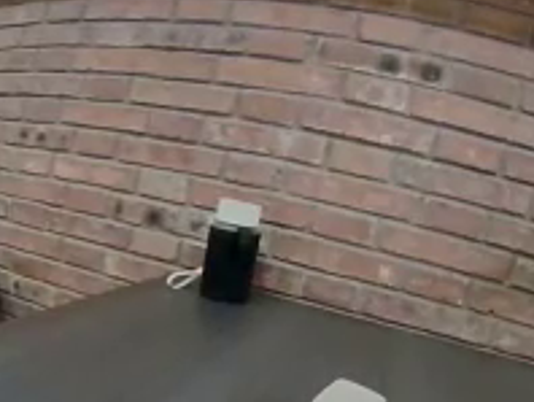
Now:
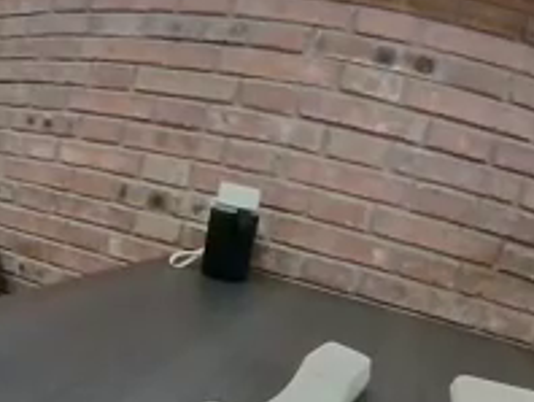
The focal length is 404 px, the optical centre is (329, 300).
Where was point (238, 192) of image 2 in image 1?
[238, 209]
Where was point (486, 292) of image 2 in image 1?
[498, 309]
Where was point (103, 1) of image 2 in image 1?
[97, 10]
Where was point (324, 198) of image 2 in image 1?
[327, 213]
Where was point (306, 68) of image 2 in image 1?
[307, 78]
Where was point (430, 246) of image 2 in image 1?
[438, 262]
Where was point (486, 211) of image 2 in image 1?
[497, 225]
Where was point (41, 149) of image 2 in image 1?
[35, 164]
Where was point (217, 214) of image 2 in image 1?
[216, 232]
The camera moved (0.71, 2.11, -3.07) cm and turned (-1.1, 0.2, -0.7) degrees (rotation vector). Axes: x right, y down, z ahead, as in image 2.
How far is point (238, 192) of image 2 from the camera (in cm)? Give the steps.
Same point in image 1: (238, 209)
Lens distortion: small
Corrected for the turn = (238, 209) rotated by (1.1, -0.2, 0.7) degrees = (237, 200)
Disparity in y = 200 - 192 = 8 px, too small to triangulate
Depth by eye ≈ 63.9 cm
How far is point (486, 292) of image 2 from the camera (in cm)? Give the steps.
Same point in image 1: (498, 309)
Lens distortion: too large to triangulate
Depth by eye ≈ 72.2 cm
